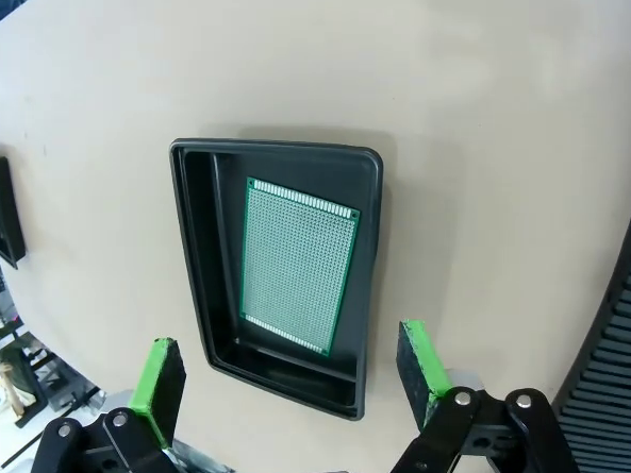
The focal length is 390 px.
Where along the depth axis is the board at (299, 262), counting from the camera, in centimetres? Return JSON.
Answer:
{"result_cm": 25.9}
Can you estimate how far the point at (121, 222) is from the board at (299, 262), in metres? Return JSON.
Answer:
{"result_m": 0.191}
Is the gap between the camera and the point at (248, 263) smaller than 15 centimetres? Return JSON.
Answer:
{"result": false}
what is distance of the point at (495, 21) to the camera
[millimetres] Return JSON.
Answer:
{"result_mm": 155}
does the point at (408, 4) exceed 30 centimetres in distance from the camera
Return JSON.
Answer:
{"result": false}
